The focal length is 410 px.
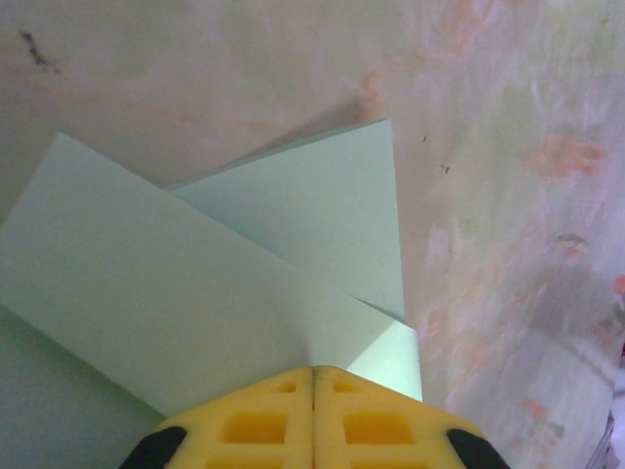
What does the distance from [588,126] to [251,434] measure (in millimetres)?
251

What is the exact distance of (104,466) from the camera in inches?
2.56

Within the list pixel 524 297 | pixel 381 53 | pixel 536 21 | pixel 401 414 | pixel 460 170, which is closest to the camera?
pixel 401 414

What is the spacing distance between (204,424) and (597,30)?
26.2 centimetres

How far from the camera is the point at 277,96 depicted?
7.7 cm

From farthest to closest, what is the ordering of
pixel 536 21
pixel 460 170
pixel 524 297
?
pixel 524 297
pixel 536 21
pixel 460 170

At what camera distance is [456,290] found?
14.5cm

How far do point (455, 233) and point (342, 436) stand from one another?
0.092m

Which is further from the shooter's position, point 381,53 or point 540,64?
point 540,64

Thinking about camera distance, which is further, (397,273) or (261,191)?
(397,273)

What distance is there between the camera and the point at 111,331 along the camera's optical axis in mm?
62

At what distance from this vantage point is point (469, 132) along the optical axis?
0.133m

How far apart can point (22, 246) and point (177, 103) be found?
1.19 inches

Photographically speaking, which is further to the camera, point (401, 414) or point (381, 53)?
point (381, 53)

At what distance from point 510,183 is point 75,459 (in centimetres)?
16.4

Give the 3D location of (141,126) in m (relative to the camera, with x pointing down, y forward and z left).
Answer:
(-0.016, 0.060, 0.026)

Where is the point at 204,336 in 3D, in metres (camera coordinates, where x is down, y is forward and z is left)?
(0.018, 0.071, 0.019)

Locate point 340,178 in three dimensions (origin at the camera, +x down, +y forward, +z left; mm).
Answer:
(-12, 90, -6)

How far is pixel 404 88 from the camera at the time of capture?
104 millimetres

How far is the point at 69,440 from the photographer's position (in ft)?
0.199

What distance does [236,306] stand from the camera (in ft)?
0.245

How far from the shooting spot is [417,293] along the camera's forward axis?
12.6 centimetres
